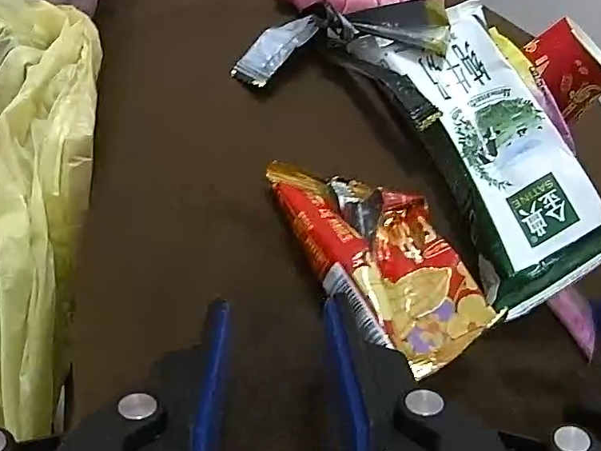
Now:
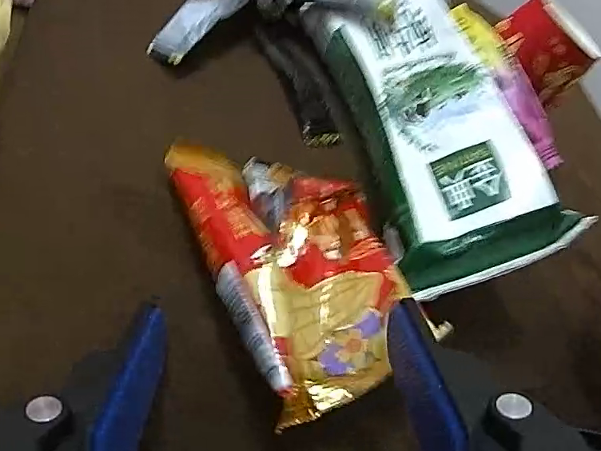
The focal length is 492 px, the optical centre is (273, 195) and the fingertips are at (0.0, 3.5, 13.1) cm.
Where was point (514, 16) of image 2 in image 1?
[540, 38]
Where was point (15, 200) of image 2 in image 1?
[137, 213]
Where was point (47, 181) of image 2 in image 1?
[164, 195]
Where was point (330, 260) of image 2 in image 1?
[409, 258]
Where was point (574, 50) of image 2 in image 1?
[595, 71]
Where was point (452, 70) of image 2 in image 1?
[511, 106]
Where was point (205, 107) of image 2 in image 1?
[290, 127]
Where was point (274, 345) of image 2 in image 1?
[382, 327]
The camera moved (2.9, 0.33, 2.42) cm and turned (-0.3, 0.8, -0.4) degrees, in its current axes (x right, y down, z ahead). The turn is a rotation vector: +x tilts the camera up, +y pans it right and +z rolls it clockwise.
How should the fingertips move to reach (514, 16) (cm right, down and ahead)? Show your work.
In image 1: (540, 38)
Lens distortion: significant, but it mostly cancels in the depth
With the camera's turn undone = (540, 38) rotated by (0.3, -0.8, 0.4) degrees = (533, 38)
Disparity in y = 38 - 16 = 22 px
Pixels from centre = 38 - 195 = -157 px
Depth = (focal length * move down - pixels from centre * move ahead) / disparity = (492 * 0.33 - (-157) * 2.42) / 22 = (162.36 - (-379.94)) / 22 = 542.3 / 22 = 24.6 cm
Right of the camera ≈ 13.9 cm
Down from the camera ≈ -10.4 cm
Offset = (right, down, depth) - fingertips = (13.9, -10.4, 24.6) - (0.0, 3.5, 13.1) = (13.9, -13.9, 11.5) cm
Between the fingers? no
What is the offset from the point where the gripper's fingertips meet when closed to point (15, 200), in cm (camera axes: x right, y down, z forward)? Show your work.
In image 1: (137, 213)
Lens distortion: too large to triangulate
Depth by eye ≈ 12.7 cm
Right of the camera ≈ -7.4 cm
Down from the camera ≈ 0.1 cm
Offset = (right, down, depth) - fingertips = (-7.4, 0.1, 12.7) - (0.0, 3.5, 13.1) = (-7.4, -3.4, -0.4) cm
Between the fingers? no
